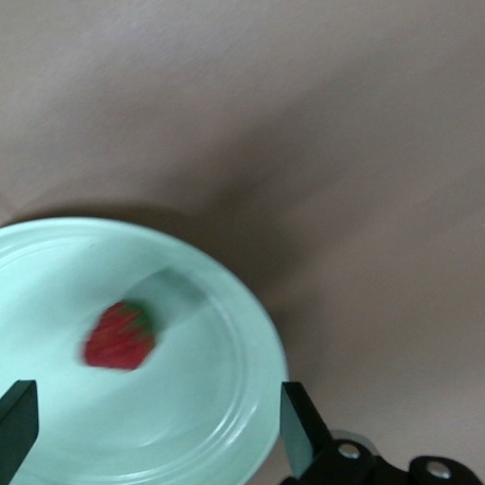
The left/right gap between the gripper fingers and the plate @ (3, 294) measures 8.0 cm left.
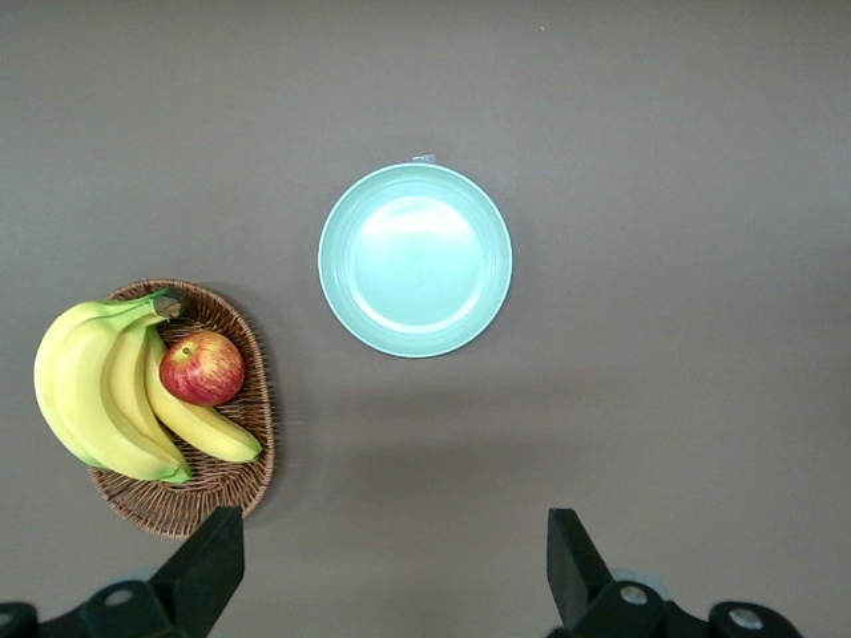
The left/right gap between the gripper fingers and the bananas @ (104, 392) measures 28.7 cm left.
